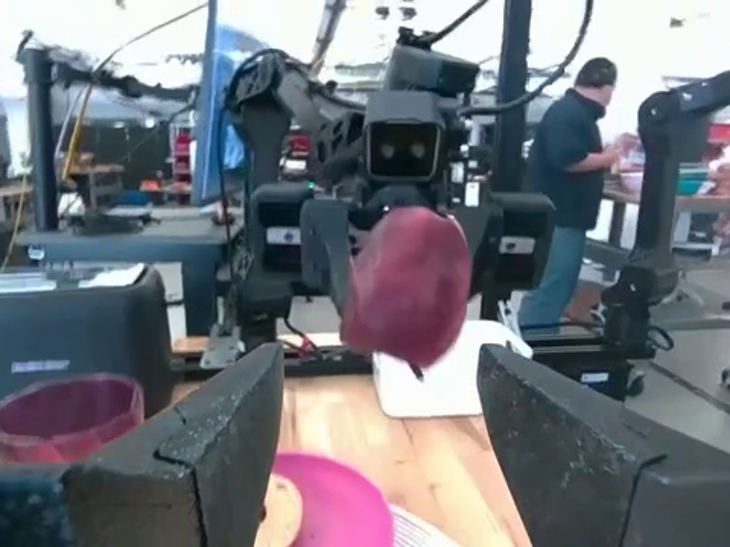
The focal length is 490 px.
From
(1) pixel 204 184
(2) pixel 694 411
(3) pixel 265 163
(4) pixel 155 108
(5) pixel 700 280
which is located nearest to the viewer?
(3) pixel 265 163

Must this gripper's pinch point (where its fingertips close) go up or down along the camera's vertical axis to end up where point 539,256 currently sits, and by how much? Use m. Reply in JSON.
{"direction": "up", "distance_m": 0.031}

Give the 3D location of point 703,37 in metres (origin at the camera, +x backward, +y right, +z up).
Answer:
(-4.318, 2.856, 2.003)

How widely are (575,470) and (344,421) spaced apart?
1.826 ft

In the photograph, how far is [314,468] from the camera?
1.555 feet

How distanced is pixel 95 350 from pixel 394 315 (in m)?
0.437

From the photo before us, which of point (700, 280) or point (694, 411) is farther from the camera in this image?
point (700, 280)

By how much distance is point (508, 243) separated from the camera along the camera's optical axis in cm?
31.7

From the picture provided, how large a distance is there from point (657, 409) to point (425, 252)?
2.743m

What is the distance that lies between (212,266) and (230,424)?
1067mm

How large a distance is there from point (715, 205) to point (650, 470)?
285.5cm

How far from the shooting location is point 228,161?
1040mm

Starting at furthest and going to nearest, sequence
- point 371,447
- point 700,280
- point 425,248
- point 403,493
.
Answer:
point 700,280 > point 371,447 > point 403,493 > point 425,248

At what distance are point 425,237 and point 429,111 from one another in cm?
11.4

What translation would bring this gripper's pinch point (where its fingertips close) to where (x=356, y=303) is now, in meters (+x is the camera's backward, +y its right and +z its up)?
(-0.115, -0.008, 0.007)

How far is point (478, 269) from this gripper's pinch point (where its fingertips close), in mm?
197

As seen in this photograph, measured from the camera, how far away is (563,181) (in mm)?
2555

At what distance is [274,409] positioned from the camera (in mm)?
95

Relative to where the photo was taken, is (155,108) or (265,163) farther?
(155,108)

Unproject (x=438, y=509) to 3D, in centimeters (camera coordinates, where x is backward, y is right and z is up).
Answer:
(-45.9, 6.8, -22.0)

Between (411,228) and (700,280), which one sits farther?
(700,280)

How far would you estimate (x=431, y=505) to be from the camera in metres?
0.464

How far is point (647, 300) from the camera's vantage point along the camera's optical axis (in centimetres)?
79.7

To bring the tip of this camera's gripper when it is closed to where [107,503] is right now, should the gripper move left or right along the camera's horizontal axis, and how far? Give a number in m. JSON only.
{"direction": "left", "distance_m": 0.025}

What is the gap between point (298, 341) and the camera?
2.574ft

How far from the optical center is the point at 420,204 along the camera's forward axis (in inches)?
12.68

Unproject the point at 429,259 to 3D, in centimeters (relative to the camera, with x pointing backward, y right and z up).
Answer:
(-21.9, 2.8, 0.6)
